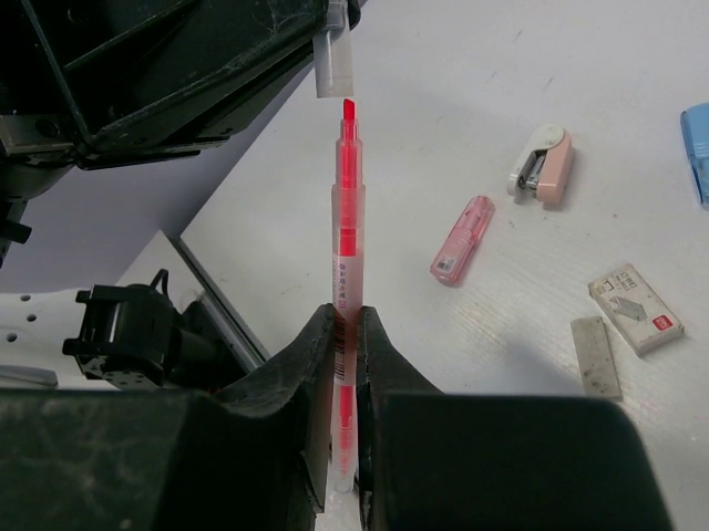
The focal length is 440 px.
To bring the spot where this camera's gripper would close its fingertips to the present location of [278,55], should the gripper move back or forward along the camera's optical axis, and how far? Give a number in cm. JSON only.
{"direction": "back", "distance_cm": 3.7}

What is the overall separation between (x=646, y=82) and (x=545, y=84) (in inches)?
3.32

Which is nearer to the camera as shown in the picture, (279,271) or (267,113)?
(279,271)

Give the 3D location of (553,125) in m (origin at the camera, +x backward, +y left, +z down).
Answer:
(-0.357, -0.156, -0.113)

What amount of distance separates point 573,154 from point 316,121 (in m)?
0.344

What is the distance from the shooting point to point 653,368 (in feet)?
0.890

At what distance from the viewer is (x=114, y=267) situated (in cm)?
66.1

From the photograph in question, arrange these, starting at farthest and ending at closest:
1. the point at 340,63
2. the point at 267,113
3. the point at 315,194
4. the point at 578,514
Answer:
the point at 267,113 > the point at 315,194 > the point at 340,63 > the point at 578,514

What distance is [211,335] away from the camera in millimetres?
496

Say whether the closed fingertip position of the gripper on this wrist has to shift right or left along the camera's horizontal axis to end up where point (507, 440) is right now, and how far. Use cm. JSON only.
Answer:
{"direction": "right", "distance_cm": 1.6}

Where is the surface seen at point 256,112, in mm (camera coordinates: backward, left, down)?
(-153, 38, -53)

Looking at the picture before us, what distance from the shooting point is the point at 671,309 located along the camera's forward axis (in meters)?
0.280

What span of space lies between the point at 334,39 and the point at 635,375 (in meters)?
0.276

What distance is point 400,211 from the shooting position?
1.444ft

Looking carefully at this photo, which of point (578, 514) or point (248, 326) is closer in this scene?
point (578, 514)

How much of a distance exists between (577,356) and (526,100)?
10.01 inches

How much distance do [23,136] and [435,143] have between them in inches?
15.09

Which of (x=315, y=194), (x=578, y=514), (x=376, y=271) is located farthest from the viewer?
(x=315, y=194)

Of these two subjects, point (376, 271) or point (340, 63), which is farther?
point (376, 271)

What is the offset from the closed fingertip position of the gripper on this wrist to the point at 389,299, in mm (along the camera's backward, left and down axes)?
(-252, -29, 15)

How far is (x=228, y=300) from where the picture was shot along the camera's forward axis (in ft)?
1.719

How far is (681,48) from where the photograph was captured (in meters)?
0.354

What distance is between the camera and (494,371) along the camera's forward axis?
32.3 centimetres

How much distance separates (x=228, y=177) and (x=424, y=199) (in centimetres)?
34.5

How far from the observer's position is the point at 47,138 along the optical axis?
0.421 ft

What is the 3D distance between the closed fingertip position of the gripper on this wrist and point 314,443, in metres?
0.078

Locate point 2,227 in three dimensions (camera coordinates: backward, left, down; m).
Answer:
(-0.221, 0.186, -0.018)
